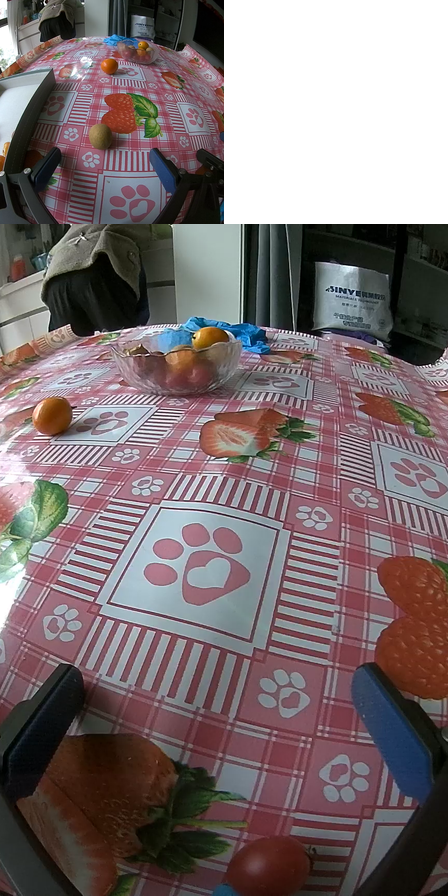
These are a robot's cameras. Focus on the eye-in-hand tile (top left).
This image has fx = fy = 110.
Q1. Quick check: width of the brown round fruit at (100, 136) (centimetres)?
A1. Around 2.4 cm.

Q2. What distance separates the grey tray at (38, 96) from the brown round fruit at (100, 136) (centimetres)?
A2. Around 11.2 cm.

Q3. What's the camera depth reading for the grey tray at (38, 96) (centimetres)?
A3. Around 13.4 cm.

Q4. For this image, determine the depth of the brown round fruit at (100, 136). I need it in centimetres.
A4. Around 10.1 cm.

